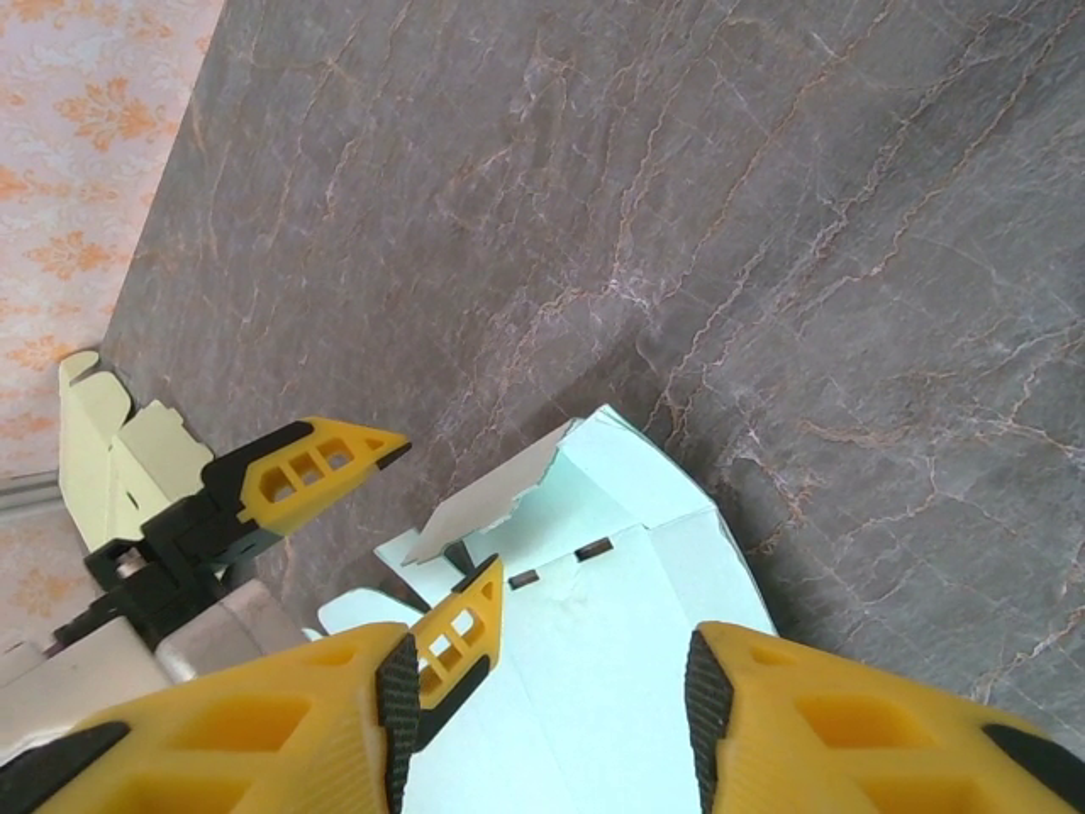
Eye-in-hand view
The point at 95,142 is forty millimetres above the table.
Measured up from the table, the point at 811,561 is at zero millimetres.
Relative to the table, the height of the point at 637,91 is zero millimetres.
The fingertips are one hundred thirty-three millimetres off the table.
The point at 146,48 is twenty-eight millimetres above the table.
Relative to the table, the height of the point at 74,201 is forty-three millimetres.
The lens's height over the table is one hundred ninety-nine millimetres.
